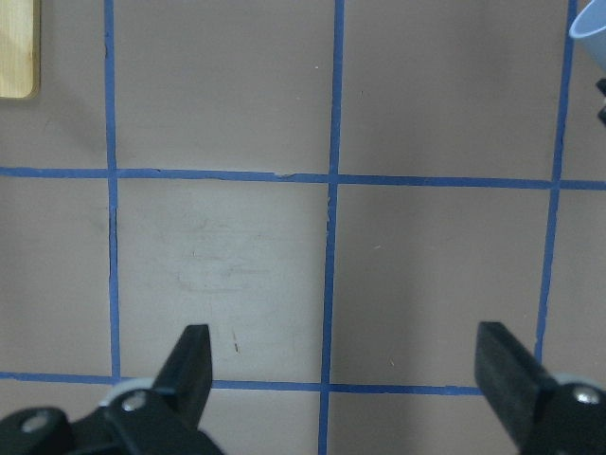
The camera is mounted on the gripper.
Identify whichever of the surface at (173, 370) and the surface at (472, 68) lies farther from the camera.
the surface at (472, 68)

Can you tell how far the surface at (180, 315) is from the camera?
48.5 cm

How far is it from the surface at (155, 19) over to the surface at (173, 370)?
45.2 cm

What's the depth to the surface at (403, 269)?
48.1 cm

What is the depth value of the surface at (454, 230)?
47.8 cm

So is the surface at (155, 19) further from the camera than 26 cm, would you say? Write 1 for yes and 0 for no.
1

